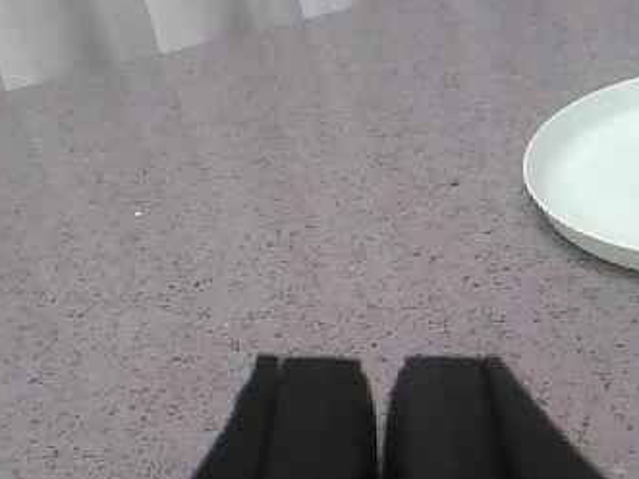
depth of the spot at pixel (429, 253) 47.0 cm
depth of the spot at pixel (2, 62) 82.2 cm
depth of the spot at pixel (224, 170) 60.3 cm
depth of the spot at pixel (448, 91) 62.7 cm
